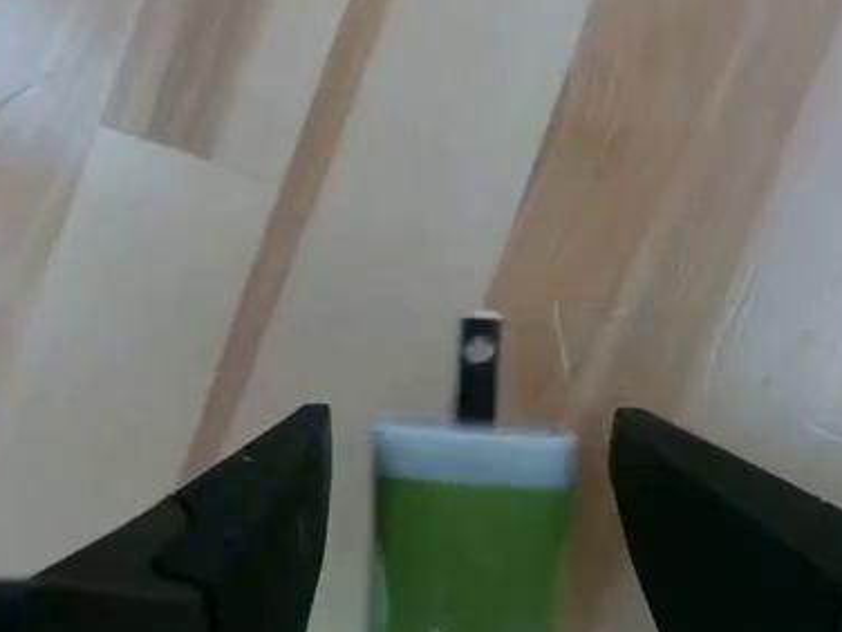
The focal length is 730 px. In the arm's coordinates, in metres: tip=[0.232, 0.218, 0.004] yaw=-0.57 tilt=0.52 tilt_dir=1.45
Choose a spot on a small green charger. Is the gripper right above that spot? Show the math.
Small green charger: pixel (466, 545)
Where the gripper would land: (471, 435)
Gap right in the image: about 0.001 m
Gap up in the image: about -0.015 m
Image right, in the arm's axes = (cos(yaw), sin(yaw)) = (cos(-0.57), sin(-0.57)) = (0.842, -0.540)
Image up, in the arm's axes = (-sin(yaw), cos(yaw)) = (0.540, 0.842)
Move = gap right * image right + gap up * image up = 0.001 * (0.842, -0.540) + (-0.015) * (0.540, 0.842) = (-0.007, -0.013) m
Goal = tip + move = (0.232, 0.218) + (-0.007, -0.013) = (0.225, 0.205) m
Distance to move = sqrt((-0.007)^2 + (-0.013)^2) = 0.015 m
Lined up (within 0.02 m)? 0.015 < 0.02, so yes
